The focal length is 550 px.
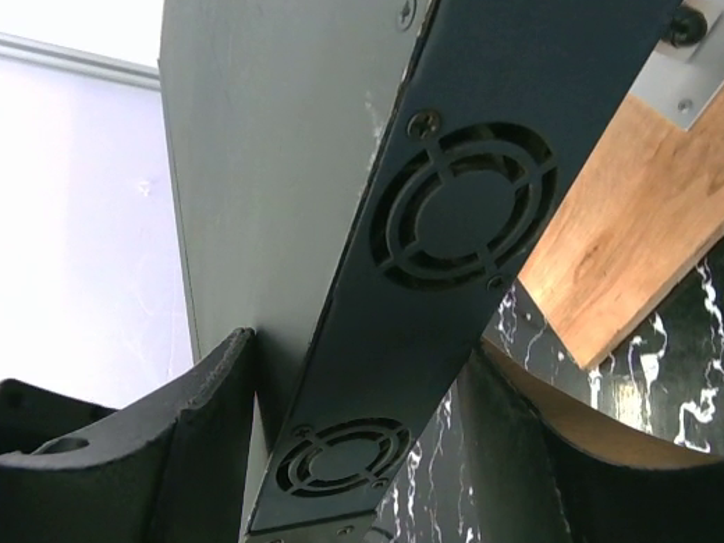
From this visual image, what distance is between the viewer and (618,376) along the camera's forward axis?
15.44 inches

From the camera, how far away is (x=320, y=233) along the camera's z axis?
0.104 m

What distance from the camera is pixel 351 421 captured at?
0.437 feet

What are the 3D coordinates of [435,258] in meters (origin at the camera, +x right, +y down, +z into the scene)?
(0.014, -0.003, 0.103)

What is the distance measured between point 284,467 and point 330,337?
49 mm

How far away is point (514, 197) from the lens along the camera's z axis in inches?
3.86

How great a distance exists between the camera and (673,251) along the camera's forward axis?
35.2 cm

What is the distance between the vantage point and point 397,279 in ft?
0.338

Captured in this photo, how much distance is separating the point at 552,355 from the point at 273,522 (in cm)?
34.7

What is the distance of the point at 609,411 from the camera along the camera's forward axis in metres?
0.397

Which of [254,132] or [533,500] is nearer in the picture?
[533,500]

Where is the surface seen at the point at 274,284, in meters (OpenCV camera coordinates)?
(-0.021, 0.003, 0.132)

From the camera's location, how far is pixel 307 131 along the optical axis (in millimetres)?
113

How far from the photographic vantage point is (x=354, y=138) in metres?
0.090

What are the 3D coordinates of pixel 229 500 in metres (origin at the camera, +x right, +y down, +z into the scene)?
(-0.027, 0.046, 0.109)

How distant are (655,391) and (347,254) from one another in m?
0.349

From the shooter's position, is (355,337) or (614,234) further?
(614,234)

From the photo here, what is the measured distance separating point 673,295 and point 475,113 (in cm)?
33.9

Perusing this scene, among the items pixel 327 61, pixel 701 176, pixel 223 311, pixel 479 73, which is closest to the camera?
pixel 479 73

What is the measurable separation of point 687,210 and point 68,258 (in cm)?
85.0

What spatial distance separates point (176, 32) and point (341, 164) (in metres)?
0.322

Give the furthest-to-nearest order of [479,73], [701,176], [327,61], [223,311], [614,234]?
[614,234]
[701,176]
[223,311]
[327,61]
[479,73]

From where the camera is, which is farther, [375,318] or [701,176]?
[701,176]
